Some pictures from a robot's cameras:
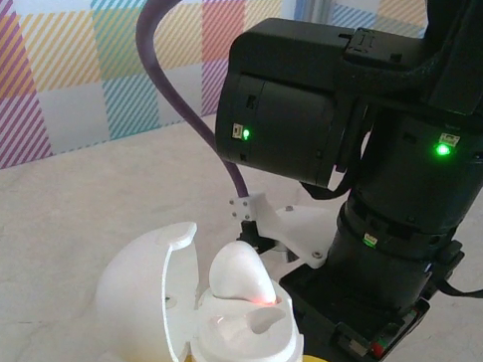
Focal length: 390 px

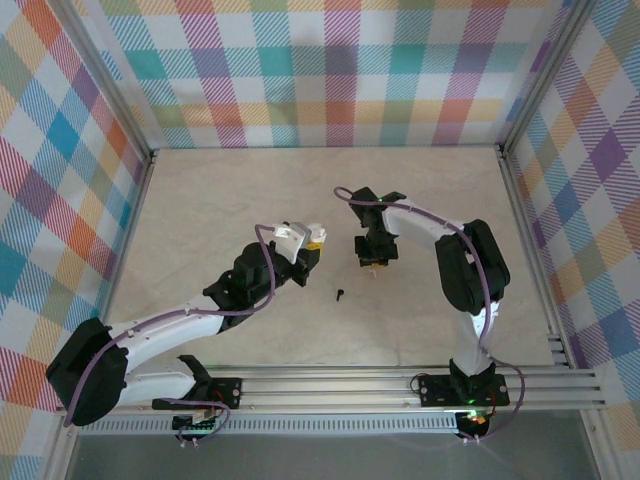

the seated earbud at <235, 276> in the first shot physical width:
1.2 cm
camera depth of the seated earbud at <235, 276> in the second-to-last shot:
8.4 cm
